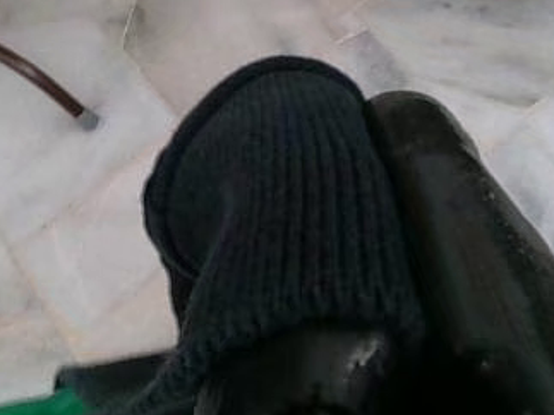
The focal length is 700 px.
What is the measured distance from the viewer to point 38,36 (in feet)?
3.201

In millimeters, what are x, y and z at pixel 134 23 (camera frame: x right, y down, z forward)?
(-209, -271, 1000)

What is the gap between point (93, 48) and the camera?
0.975m

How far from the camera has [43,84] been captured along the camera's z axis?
0.865 m

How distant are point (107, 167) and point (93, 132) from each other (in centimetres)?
5.5

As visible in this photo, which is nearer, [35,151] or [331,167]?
[331,167]

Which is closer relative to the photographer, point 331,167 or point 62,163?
point 331,167

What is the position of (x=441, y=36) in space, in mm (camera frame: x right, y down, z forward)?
(245, -255, 1035)

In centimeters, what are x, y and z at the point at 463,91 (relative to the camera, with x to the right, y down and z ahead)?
(26.6, -16.6, 99.6)

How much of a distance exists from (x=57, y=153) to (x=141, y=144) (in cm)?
11.0

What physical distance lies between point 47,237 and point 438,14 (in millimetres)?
654

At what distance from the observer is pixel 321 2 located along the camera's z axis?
1044 mm

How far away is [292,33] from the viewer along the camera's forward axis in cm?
101.5

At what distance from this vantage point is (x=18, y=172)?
88.9cm

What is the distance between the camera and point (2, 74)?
0.946m

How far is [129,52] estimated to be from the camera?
97.7 centimetres

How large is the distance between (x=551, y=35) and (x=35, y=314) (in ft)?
2.734

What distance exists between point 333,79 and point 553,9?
111.4 cm

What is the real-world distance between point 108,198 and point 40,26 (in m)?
0.298

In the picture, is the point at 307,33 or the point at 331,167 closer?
the point at 331,167

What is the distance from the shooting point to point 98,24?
0.993 m
